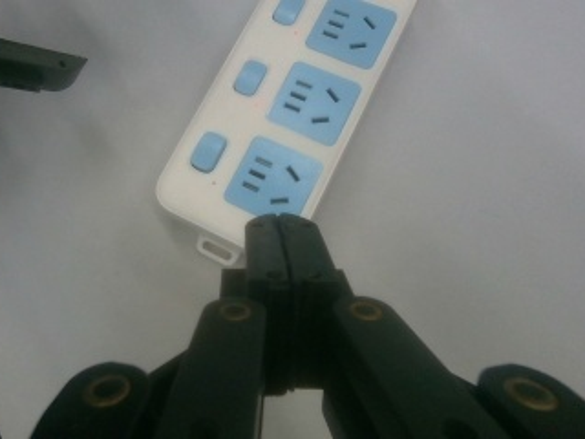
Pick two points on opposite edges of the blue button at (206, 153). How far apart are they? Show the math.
Real size ~ 1.9 cm
Endpoints: (198, 168), (218, 133)
Size in pixels = sqrt((218 - 198)**2 + (168 - 133)**2) = 40 px
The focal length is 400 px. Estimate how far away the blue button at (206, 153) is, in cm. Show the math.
Distance from the camera = focal length * real size / size in pixels = 400 * 1.9 / 40 = 19.0 cm
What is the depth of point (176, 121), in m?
0.220
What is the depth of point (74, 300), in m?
0.203
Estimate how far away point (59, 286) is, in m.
0.205
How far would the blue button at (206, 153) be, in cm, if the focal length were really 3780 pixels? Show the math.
Distance from the camera = focal length * real size / size in pixels = 3780 * 1.9 / 40 = 179.6 cm
